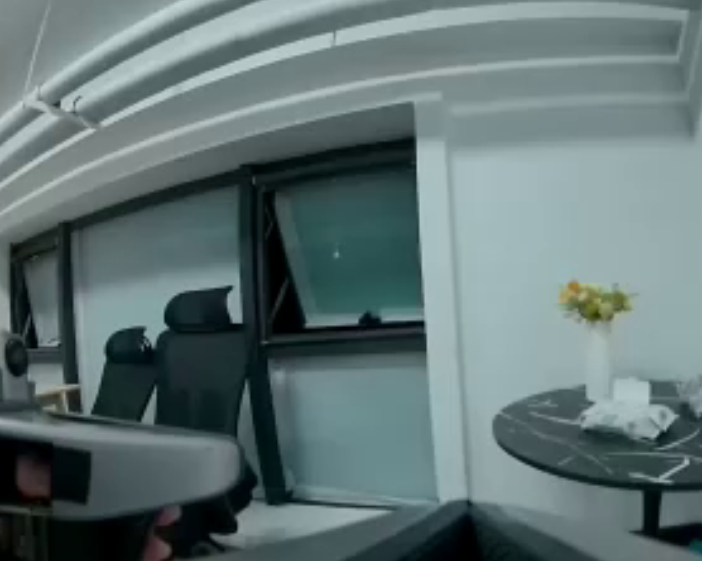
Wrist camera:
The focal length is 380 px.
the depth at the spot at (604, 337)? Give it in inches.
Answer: approximately 34.8 in
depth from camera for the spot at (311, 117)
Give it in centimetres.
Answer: approximately 156.5 cm
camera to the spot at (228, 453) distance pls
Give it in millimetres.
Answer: approximately 158 mm
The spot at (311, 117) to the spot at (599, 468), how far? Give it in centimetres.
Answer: approximately 155.8 cm
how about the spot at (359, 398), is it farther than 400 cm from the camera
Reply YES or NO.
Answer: NO
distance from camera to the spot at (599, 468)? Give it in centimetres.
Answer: approximately 49.8 cm
